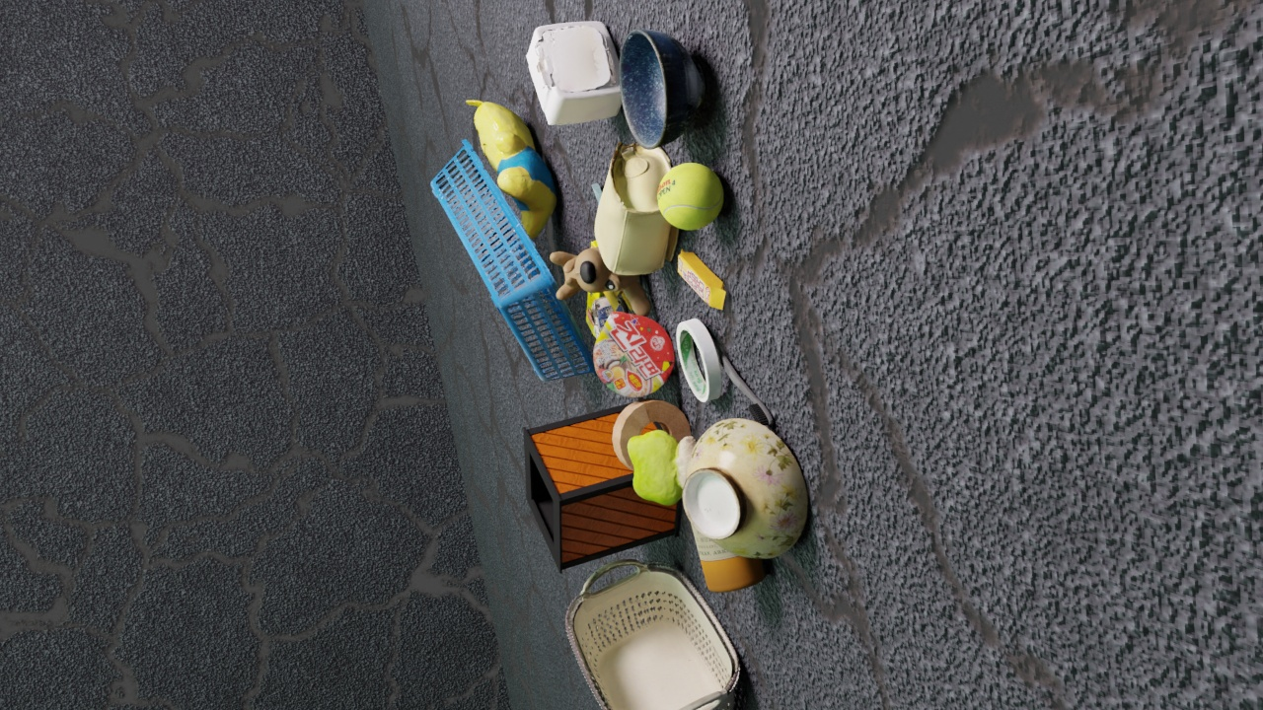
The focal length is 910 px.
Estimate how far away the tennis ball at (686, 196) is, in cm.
89.2
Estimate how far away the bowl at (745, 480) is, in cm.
90.0
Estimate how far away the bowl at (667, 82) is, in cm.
89.0
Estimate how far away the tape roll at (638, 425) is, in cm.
111.1
